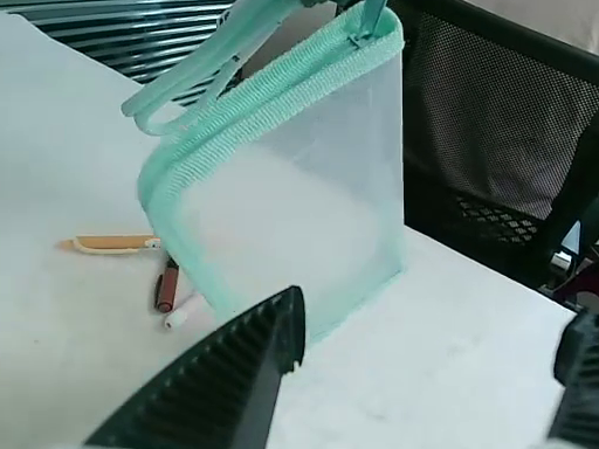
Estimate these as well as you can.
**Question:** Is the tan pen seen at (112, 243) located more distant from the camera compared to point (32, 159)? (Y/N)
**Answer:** N

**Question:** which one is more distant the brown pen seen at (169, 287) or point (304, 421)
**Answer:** Of the pair the brown pen seen at (169, 287) and point (304, 421), the one farther out is the brown pen seen at (169, 287).

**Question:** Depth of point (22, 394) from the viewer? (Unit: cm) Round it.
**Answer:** The distance between the lens and point (22, 394) is 33 cm.

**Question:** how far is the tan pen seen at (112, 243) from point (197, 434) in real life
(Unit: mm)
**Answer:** The distance from point (197, 434) to the tan pen seen at (112, 243) is 370 mm.

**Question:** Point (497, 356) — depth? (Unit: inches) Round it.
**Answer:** Point (497, 356) lies at roughly 17 in from the camera.

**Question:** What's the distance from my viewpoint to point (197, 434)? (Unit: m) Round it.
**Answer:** The distance between the lens and point (197, 434) is 0.09 m.

